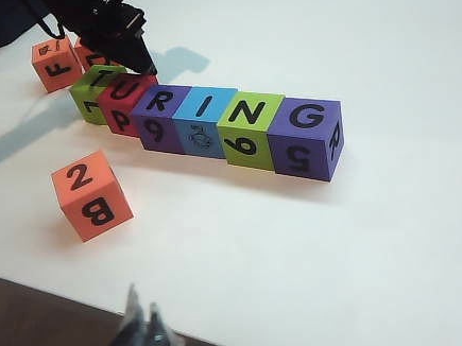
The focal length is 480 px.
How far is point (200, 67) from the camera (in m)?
0.605
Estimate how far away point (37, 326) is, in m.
1.261
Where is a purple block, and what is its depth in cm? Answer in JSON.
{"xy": [305, 133], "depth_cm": 39.3}
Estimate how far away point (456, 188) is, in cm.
37.5
